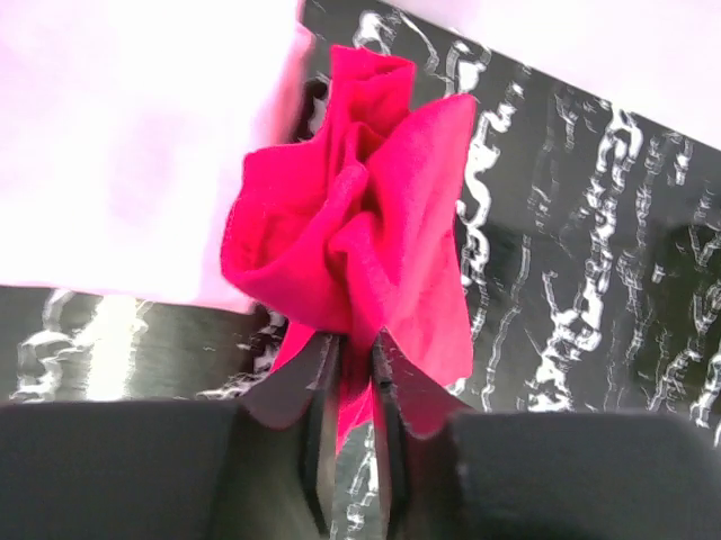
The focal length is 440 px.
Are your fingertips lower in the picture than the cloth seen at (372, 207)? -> yes
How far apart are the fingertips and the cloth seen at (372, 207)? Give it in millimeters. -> 42 millimeters
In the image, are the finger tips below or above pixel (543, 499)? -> above
